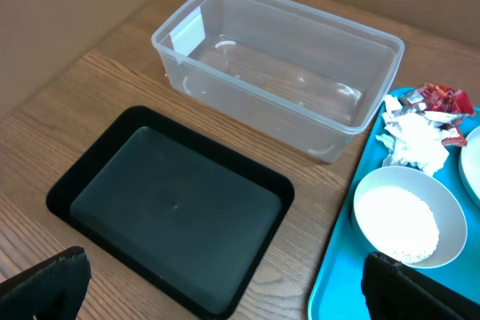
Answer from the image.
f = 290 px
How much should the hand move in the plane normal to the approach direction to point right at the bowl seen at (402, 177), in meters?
Shift 0.220 meters to the right and 0.105 meters down.

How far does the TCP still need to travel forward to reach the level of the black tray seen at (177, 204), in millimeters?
Something like 254 millimeters.

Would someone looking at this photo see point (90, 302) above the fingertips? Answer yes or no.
No.

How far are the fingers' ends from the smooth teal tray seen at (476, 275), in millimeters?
388 millimeters, roughly.

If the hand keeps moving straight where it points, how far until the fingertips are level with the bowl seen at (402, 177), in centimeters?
About 24.4 centimeters.

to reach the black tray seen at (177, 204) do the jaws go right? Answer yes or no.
no

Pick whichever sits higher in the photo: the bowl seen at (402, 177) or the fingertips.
The bowl seen at (402, 177) is higher in the photo.

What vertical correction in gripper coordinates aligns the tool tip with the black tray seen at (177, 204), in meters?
Move 0.152 meters down.

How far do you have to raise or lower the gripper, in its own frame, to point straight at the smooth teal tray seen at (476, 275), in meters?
The gripper should go 0.193 meters down.

